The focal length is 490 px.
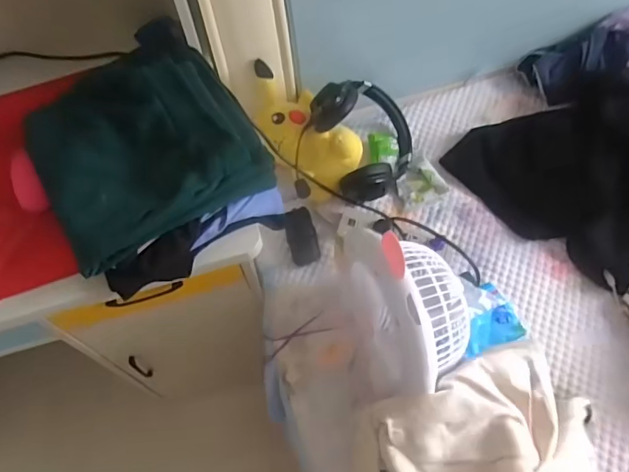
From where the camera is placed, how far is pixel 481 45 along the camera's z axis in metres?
2.28

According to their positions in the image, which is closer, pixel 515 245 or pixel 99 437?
pixel 515 245

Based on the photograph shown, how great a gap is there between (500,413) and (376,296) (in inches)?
8.89

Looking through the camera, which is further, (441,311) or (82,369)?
(82,369)

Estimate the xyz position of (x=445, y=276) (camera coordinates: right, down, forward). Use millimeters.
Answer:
(178, 56, 666)

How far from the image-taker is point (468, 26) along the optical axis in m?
2.29

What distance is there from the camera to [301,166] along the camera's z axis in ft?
2.96

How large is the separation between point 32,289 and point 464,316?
2.003ft

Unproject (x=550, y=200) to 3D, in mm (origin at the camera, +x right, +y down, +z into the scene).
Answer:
(463, -69, 963)

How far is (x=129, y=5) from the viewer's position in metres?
0.99

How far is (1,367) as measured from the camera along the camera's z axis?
4.874 feet

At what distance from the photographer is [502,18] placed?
2.18 metres

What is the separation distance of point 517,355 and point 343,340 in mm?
264

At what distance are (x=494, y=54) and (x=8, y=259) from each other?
218.2 centimetres

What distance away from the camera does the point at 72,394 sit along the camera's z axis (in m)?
1.72

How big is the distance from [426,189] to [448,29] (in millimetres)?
1762

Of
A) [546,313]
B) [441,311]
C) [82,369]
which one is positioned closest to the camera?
[441,311]

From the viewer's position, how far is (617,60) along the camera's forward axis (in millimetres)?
1060

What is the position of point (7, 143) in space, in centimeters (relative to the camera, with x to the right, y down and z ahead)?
(-47.9, -14.4, 76.0)

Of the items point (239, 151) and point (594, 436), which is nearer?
point (239, 151)

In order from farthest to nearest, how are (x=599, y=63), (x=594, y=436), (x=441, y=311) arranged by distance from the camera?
(x=599, y=63)
(x=594, y=436)
(x=441, y=311)

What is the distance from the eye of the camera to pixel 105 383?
71.00 inches

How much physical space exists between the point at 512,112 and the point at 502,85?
0.09 m
